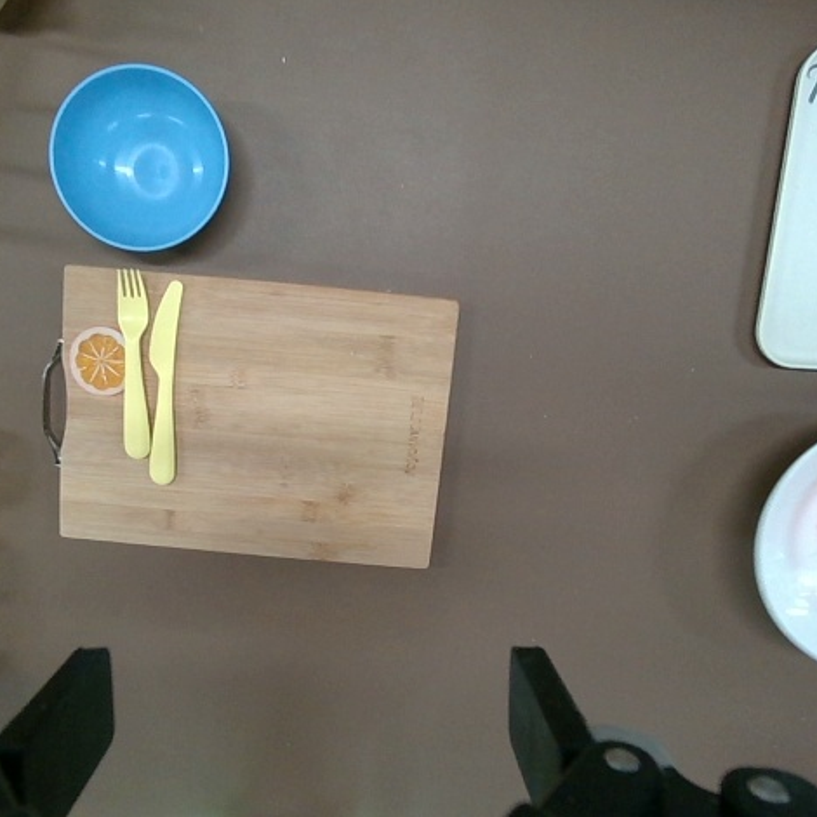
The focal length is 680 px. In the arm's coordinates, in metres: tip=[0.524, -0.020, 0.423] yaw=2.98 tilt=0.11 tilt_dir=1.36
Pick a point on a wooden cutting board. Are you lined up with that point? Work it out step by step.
Wooden cutting board: at (312, 390)
Going straight down, the gripper lands at: (345, 382)
Offset right in the image ≈ -0.028 m
Offset up in the image ≈ -0.007 m
Image right, in the arm's axes = (cos(yaw), sin(yaw)) = (cos(2.98), sin(2.98)) = (-0.987, 0.161)
Image up, in the arm's axes = (-sin(yaw), cos(yaw)) = (-0.161, -0.987)
Move = offset right × image right + offset up × image up = -0.028 × (-0.987, 0.161) + (-0.007) × (-0.161, -0.987) = (0.029, 0.002) m
Target = tip + move = (0.524, -0.020) + (0.029, 0.002) = (0.553, -0.018) m
Distance to move = √(0.029² + 0.002²) = 0.029 m
Lined up (within 0.02 m)? 0.029 ≥ 0.02, so no
